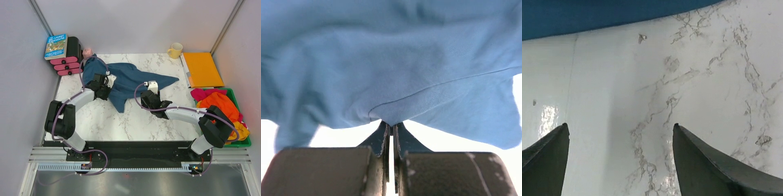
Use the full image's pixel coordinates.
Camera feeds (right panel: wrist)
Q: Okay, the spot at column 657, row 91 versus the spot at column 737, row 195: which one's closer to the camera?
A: the spot at column 737, row 195
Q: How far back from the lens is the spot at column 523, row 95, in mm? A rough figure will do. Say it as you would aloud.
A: two hundred eight millimetres
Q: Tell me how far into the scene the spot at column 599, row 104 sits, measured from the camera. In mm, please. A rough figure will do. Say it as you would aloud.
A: two hundred thirteen millimetres
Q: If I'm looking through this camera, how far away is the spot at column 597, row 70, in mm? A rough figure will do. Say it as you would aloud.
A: two hundred fourteen millimetres
